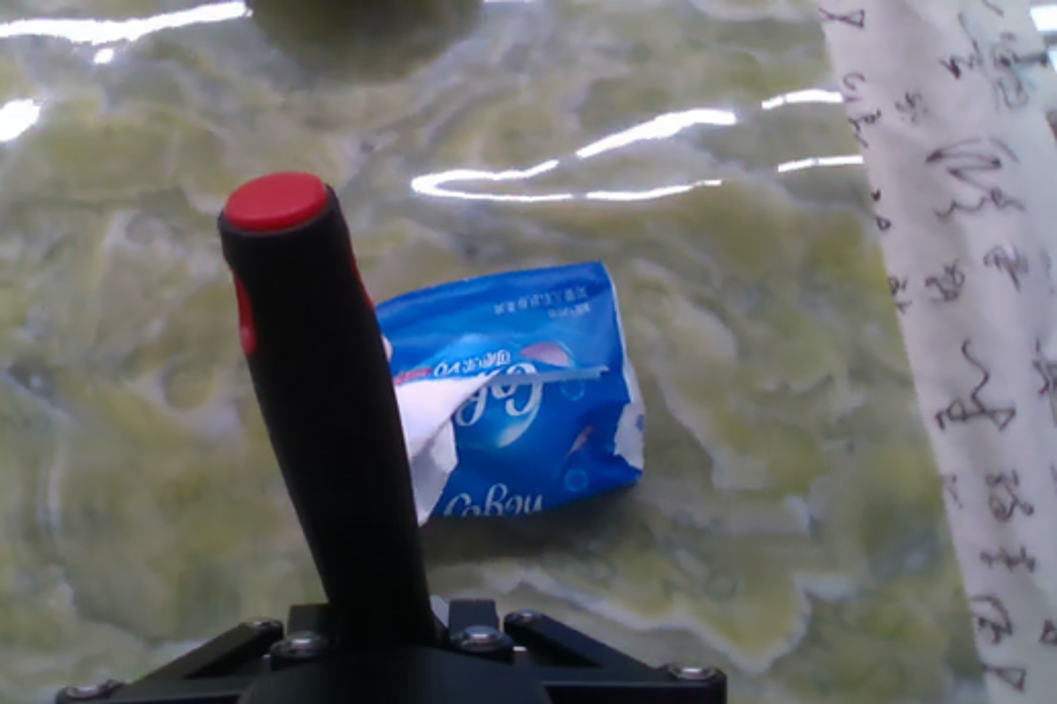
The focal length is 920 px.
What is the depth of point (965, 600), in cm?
39.4
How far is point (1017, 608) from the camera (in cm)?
38.5
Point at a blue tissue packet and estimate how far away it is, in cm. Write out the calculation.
Pixel: (521, 326)
Edges: (489, 277), (547, 509)
Apparent size = √((547 − 489)² + (509 − 277)²) = 239 px
True size ≈ 10.7 cm
Depth = focal length × true size / apparent size = 920 × 10.7 / 239 = 41.2 cm
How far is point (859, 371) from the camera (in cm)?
42.0
